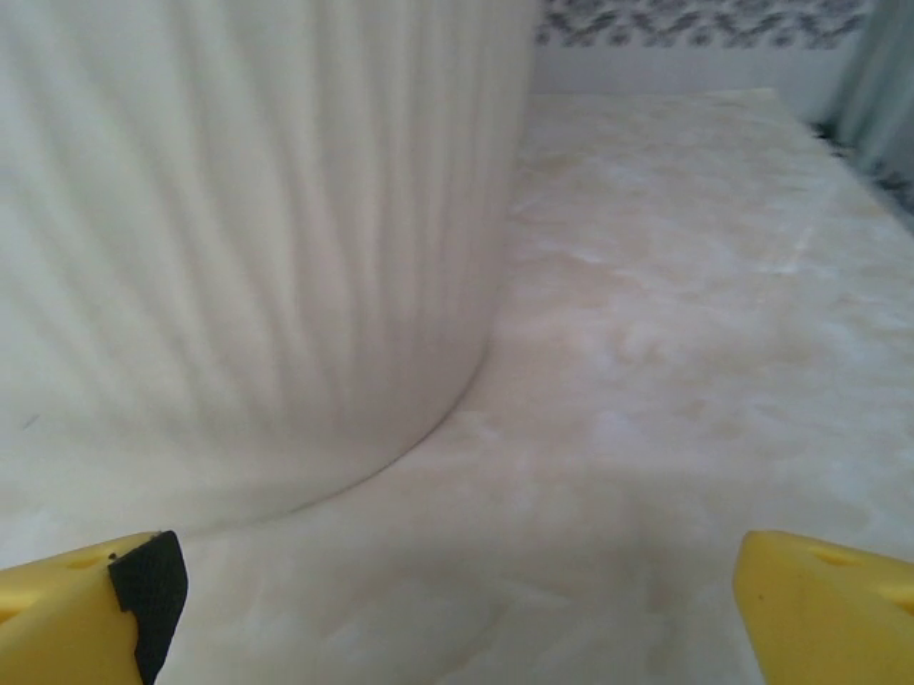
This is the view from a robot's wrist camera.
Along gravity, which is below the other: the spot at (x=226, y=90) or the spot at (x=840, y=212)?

The spot at (x=840, y=212).

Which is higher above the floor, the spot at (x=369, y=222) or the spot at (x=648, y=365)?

The spot at (x=369, y=222).

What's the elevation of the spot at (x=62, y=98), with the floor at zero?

~14.2 centimetres.

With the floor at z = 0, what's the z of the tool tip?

~8.0 centimetres.

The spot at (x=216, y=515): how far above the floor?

~1.7 centimetres.

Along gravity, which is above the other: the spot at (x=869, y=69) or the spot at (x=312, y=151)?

The spot at (x=312, y=151).

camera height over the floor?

~17.2 centimetres.

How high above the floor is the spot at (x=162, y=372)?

~8.5 centimetres.

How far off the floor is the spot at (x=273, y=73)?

~14.1 centimetres.

